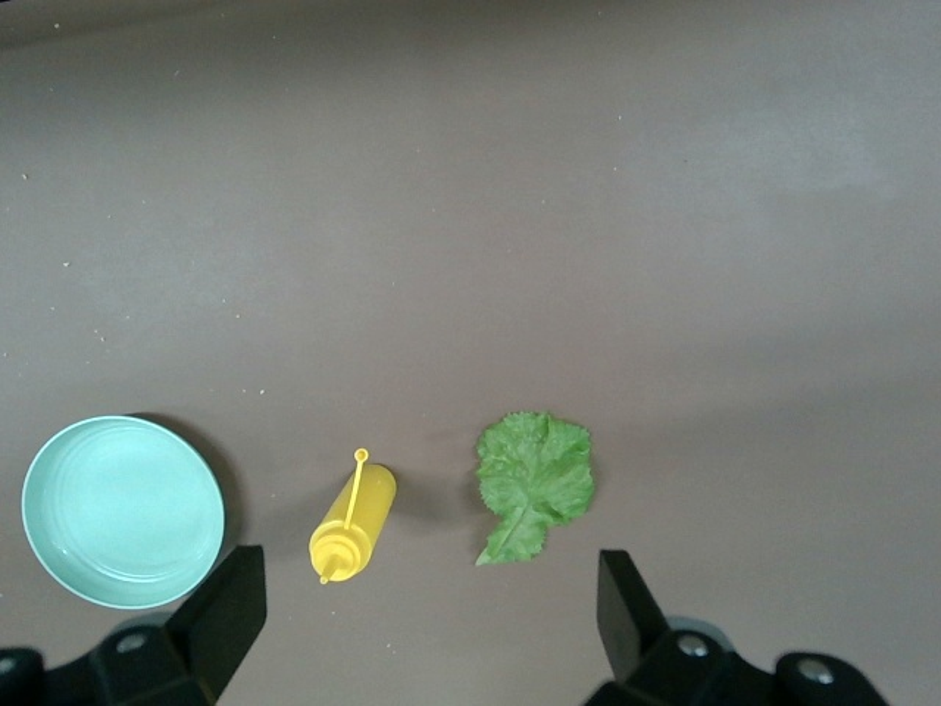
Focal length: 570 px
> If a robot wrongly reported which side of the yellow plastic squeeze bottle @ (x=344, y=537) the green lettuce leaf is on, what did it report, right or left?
left
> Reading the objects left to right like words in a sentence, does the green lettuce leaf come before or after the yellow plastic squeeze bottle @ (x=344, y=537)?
after
